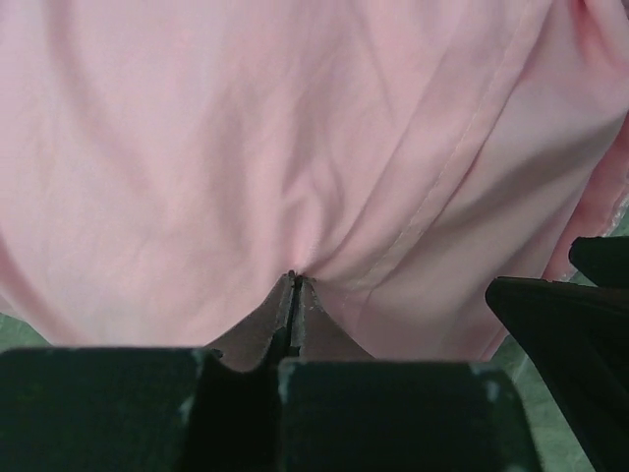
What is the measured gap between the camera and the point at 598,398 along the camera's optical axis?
0.399ft

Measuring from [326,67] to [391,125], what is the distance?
32mm

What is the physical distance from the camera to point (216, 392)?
42mm

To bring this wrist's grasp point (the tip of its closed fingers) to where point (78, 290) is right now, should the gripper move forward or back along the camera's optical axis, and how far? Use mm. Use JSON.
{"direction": "forward", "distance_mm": 35}

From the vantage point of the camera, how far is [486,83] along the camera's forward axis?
0.133 m

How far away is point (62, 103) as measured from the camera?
0.540 feet

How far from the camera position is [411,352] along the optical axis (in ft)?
0.568

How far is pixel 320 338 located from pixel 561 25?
0.461 feet

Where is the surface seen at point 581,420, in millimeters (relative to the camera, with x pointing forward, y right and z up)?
(122, 86, -58)

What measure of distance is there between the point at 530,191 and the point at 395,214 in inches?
2.23

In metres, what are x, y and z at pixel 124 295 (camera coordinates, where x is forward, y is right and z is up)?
(0.176, -0.087, -0.026)

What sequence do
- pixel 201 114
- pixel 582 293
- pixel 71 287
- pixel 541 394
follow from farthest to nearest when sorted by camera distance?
pixel 541 394 → pixel 71 287 → pixel 201 114 → pixel 582 293

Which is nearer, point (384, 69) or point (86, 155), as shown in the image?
point (384, 69)

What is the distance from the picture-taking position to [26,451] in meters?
0.029

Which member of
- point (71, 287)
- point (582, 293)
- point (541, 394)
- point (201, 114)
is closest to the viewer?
point (582, 293)

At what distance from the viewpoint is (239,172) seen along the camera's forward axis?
0.150 m

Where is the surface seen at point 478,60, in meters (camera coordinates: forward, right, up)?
(0.131, 0.057, 0.061)

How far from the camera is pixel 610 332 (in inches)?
4.37

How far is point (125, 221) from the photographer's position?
16.8 centimetres

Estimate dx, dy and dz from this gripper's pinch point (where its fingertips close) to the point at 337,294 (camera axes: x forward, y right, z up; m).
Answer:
(0.003, 0.016, -0.004)

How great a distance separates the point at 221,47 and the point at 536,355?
0.530 ft

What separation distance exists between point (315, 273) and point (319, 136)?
0.052 m

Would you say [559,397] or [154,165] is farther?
[154,165]

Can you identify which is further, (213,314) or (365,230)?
(213,314)

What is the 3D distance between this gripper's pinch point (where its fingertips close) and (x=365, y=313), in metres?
0.032

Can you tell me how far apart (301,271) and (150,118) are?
0.088m

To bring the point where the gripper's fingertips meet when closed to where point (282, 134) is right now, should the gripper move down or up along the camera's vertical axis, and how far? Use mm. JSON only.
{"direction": "up", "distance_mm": 57}
